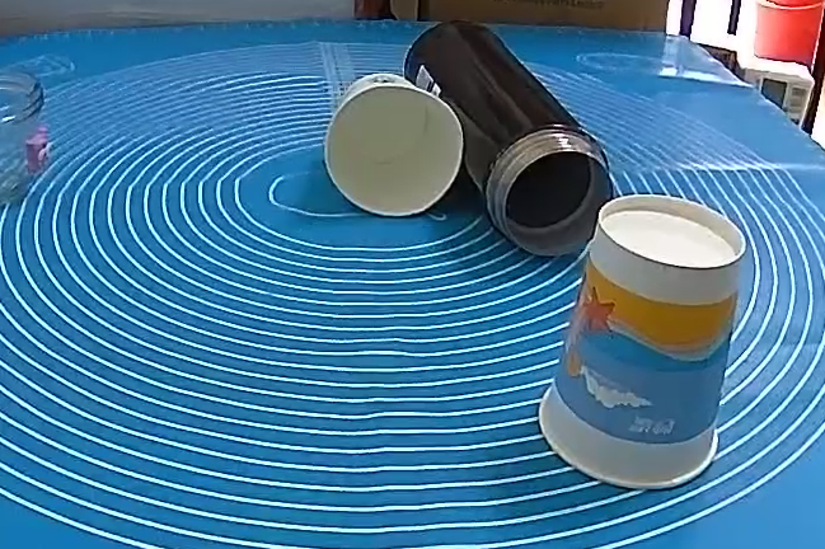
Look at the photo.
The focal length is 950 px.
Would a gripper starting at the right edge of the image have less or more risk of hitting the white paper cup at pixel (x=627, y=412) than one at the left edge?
More
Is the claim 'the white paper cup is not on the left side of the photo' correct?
Yes
